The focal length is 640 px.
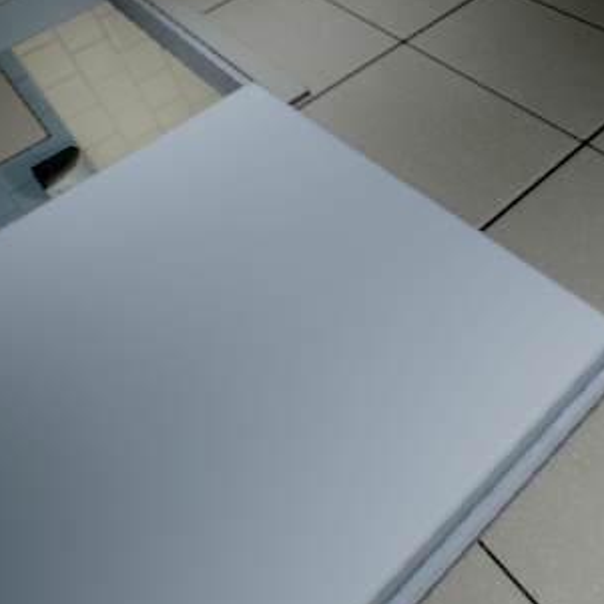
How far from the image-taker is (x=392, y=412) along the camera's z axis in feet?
4.04

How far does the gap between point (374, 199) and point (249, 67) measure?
0.97m

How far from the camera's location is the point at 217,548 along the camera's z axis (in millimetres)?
1205

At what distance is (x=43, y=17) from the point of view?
313cm

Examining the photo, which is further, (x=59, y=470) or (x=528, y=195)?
(x=528, y=195)

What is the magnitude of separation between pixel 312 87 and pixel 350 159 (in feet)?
1.92

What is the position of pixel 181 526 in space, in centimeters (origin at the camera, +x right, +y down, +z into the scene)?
(-19, 37, 125)

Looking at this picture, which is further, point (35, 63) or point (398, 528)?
point (35, 63)

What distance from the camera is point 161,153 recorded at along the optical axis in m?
1.97

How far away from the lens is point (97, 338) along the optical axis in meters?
1.59

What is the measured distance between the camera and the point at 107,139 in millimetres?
4487

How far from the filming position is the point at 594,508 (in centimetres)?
123

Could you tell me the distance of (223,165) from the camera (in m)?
1.85

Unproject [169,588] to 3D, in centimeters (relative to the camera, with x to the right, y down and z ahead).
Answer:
(-19, 44, 120)

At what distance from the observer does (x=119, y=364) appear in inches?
60.0

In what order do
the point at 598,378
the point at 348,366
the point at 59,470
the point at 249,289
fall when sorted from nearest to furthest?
the point at 598,378, the point at 348,366, the point at 59,470, the point at 249,289

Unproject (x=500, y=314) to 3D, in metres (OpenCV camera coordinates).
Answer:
(0.40, 0.02, 1.27)

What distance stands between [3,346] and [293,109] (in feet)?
3.12

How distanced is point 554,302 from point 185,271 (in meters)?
0.87

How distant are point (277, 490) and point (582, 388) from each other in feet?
1.90

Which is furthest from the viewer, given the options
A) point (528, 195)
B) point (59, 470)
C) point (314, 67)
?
point (314, 67)

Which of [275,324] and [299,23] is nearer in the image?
[275,324]

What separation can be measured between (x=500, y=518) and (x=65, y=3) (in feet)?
9.92
